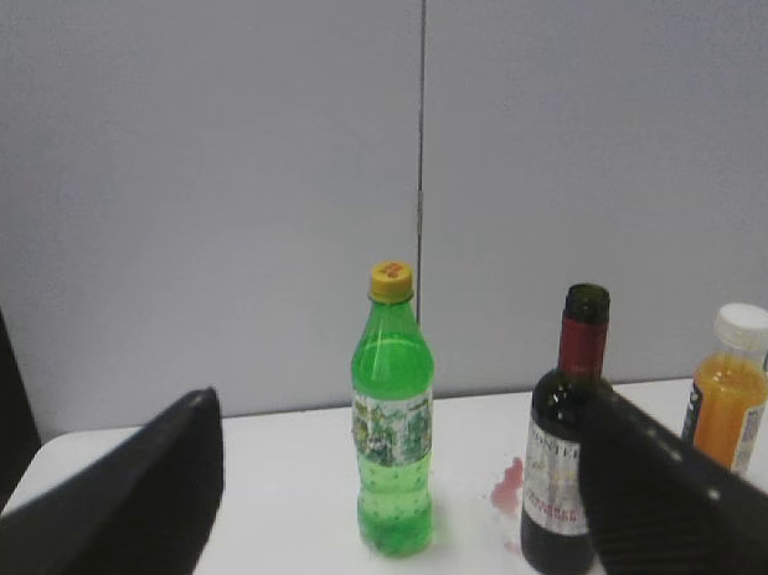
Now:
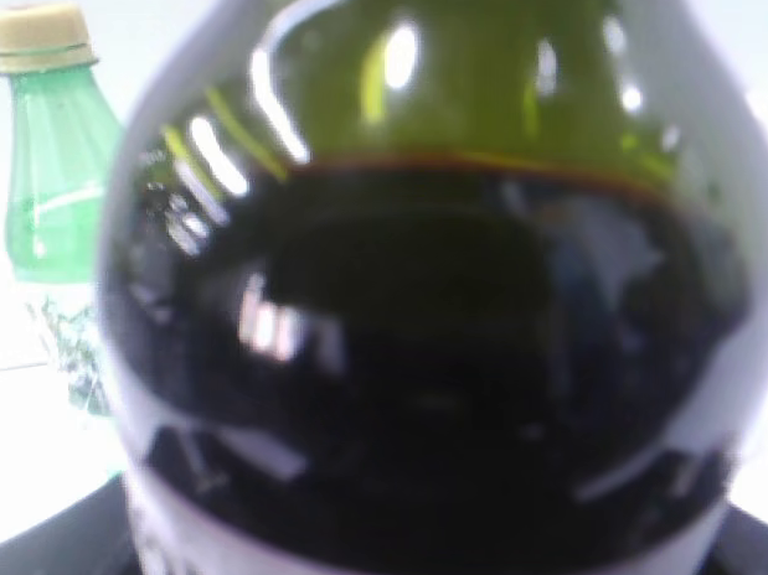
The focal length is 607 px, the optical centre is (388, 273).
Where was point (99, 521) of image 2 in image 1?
on the gripper
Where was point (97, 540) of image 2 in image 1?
on the gripper
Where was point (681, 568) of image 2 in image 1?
on the gripper
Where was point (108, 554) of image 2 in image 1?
on the gripper
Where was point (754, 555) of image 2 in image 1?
on the gripper
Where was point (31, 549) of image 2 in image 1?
on the gripper
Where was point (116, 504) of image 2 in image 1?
on the gripper
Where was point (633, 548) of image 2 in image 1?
on the gripper
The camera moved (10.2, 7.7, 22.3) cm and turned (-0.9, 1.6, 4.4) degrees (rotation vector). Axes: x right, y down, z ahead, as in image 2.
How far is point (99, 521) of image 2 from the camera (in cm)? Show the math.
Match in image 1: it moves with the camera, so can't triangulate
Depth by eye ~ 7.4 cm
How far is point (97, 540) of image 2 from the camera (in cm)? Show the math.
Match in image 1: it moves with the camera, so can't triangulate
Depth by eye ~ 6.9 cm
